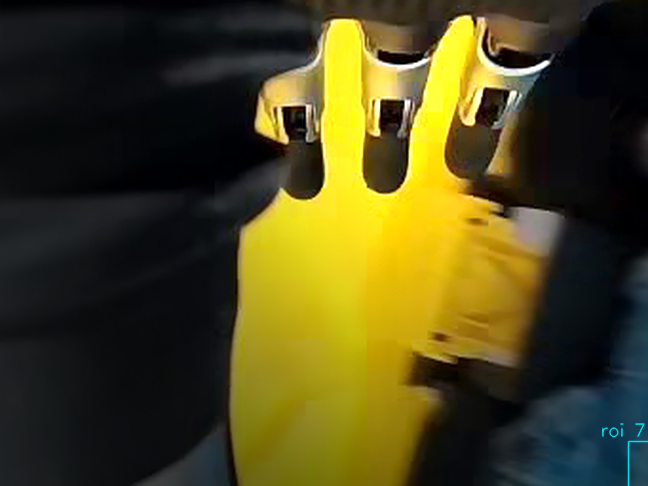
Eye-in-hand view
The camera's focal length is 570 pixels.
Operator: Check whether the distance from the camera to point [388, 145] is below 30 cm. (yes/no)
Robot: yes
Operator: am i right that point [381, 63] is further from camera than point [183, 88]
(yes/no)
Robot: yes
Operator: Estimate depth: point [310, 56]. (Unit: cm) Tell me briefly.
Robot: About 6.7 cm from the camera.
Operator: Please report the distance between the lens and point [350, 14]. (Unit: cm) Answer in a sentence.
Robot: The camera is 7.9 cm from point [350, 14].
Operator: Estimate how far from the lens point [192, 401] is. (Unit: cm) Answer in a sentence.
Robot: It's about 6.6 cm away.
